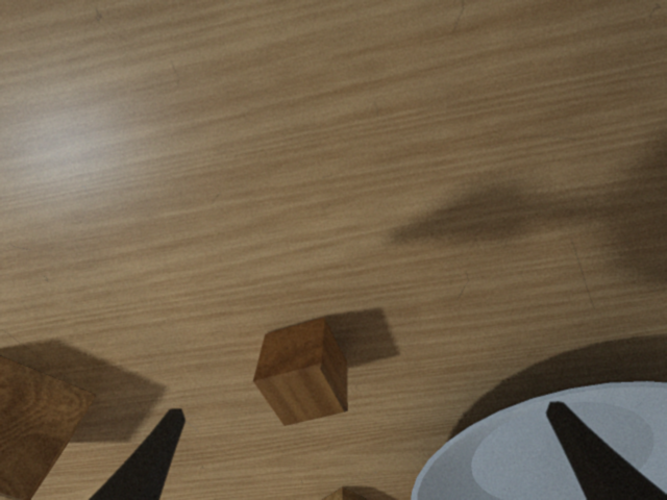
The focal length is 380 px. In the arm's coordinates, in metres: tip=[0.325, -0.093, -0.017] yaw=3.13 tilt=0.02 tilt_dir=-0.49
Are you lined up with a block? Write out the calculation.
Block: pixel (302, 373)
Going straight down, the gripper lands at: (355, 266)
Offset right in the picture ≈ -0.021 m
Offset up in the picture ≈ -0.028 m
Picture right, in the arm's axes = (cos(yaw), sin(yaw)) = (cos(3.13), sin(3.13)) = (-1.000, 0.012)
Picture up, in the arm's axes = (-sin(yaw), cos(yaw)) = (-0.012, -1.000)
Move = offset right · picture right + offset up · picture up = -0.021 · (-1.000, 0.012) + (-0.028) · (-0.012, -1.000) = (0.021, 0.028) m
Goal = tip + move = (0.325, -0.093) + (0.021, 0.028) = (0.346, -0.065) m
Distance to move = √(0.021² + 0.028²) = 0.035 m
Lined up (within 0.02 m)? 0.035 ≥ 0.02, so no
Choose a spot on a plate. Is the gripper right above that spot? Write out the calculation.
Plate: pixel (536, 453)
Going straight down, the gripper lands at: (355, 266)
Offset right in the picture ≈ 0.096 m
Offset up in the picture ≈ -0.119 m
Picture right, in the arm's axes = (cos(yaw), sin(yaw)) = (cos(3.13), sin(3.13)) = (-1.000, 0.012)
Picture up, in the arm's axes = (-sin(yaw), cos(yaw)) = (-0.012, -1.000)
Move = offset right · picture right + offset up · picture up = 0.096 · (-1.000, 0.012) + (-0.119) · (-0.012, -1.000) = (-0.095, 0.120) m
Goal = tip + move = (0.325, -0.093) + (-0.095, 0.120) = (0.230, 0.027) m
Distance to move = √((-0.095)² + 0.120²) = 0.153 m
Lined up (within 0.02 m)? 0.153 ≥ 0.02, so no
